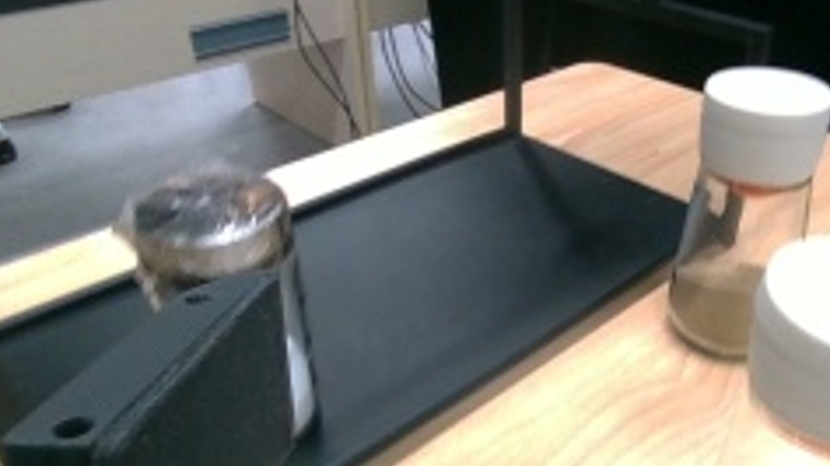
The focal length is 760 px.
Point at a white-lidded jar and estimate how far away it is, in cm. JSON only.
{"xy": [768, 106], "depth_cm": 32.4}
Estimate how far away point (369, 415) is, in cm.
33.6
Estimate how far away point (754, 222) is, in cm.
35.3
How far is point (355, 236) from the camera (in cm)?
46.5
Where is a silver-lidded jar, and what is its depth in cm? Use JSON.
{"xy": [204, 229], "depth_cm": 26.4}
